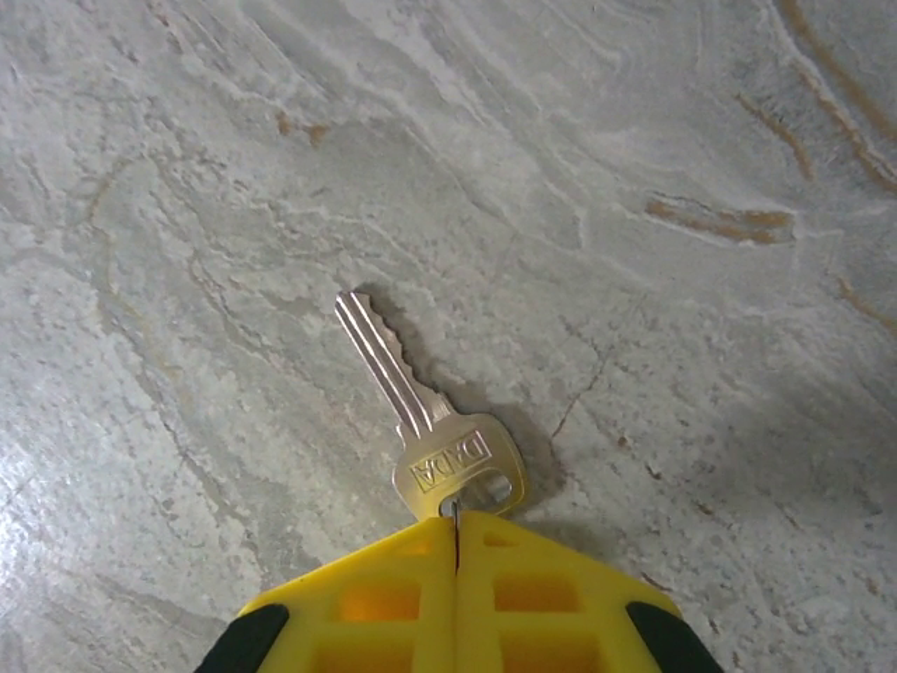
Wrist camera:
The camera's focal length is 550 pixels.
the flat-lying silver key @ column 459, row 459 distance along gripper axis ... 0.7 inches
